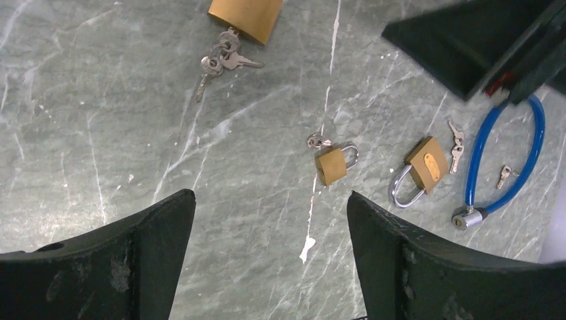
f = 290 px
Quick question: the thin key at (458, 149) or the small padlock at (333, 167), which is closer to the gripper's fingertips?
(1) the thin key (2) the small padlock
2

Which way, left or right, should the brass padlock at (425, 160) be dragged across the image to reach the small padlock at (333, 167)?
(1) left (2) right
1

